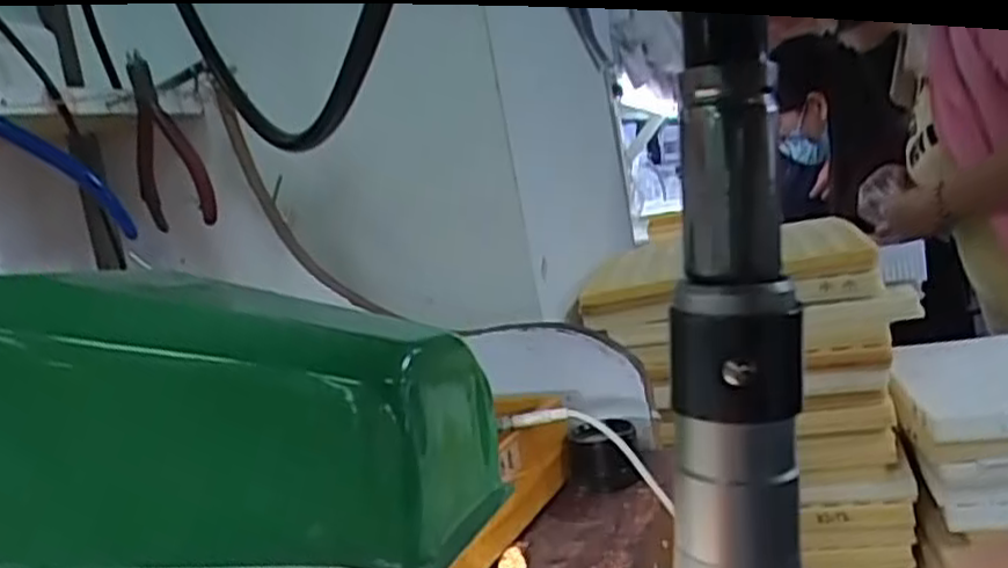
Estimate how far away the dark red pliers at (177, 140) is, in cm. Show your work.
Opposite edges: (141, 56), (204, 222)
Actual size parallel to the image plane ~ 11.1 cm
Apparent size = sqrt((204 - 141)**2 + (222 - 56)**2) = 178 px
Focal length ~ 830 px
Depth = focal length * actual size / apparent size = 830 * 11.1 / 178 = 51.8 cm
